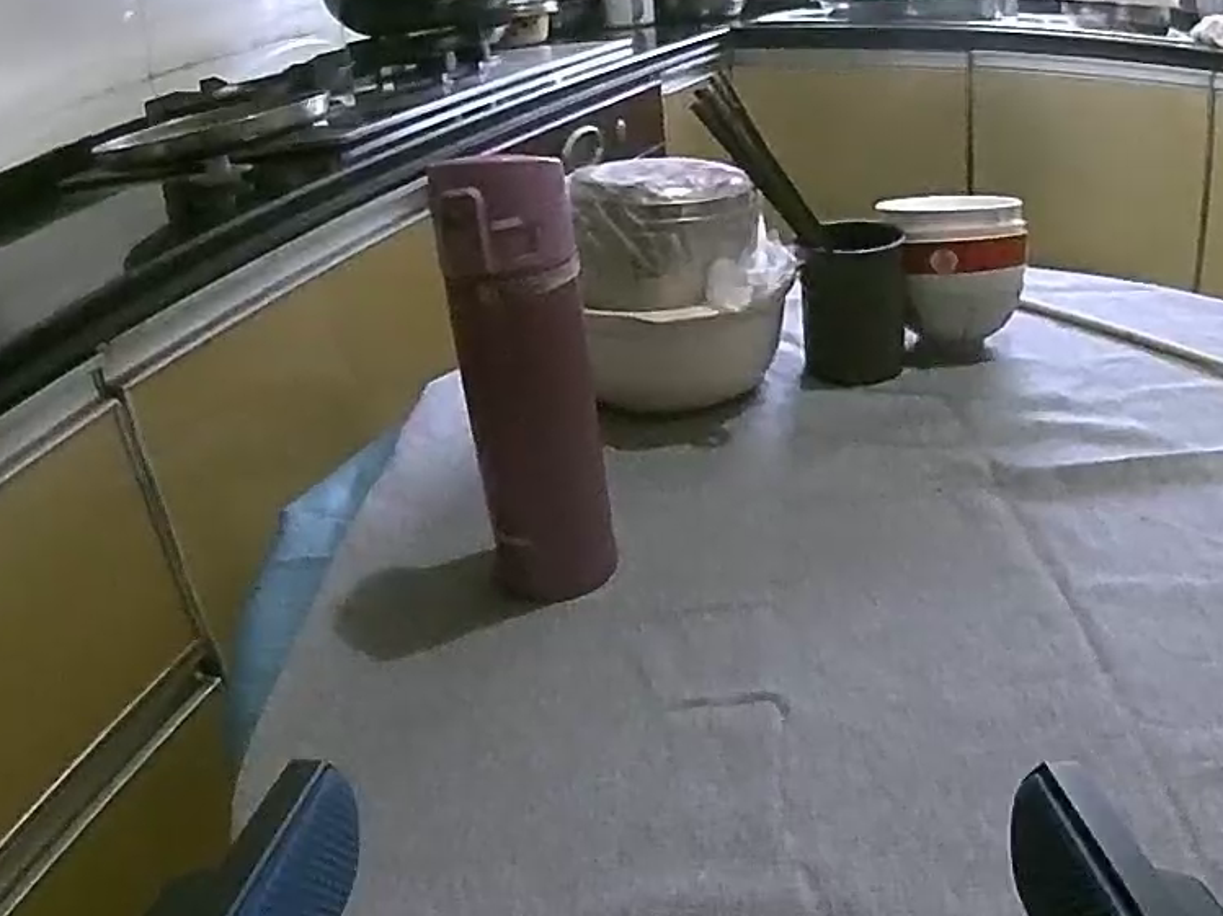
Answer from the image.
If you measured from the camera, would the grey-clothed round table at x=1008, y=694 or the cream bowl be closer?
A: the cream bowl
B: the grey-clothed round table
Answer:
B
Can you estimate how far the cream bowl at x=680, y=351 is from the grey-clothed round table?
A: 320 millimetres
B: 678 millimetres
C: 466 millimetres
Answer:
A
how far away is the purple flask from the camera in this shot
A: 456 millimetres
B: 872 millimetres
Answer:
A
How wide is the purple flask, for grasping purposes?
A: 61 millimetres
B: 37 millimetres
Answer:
A
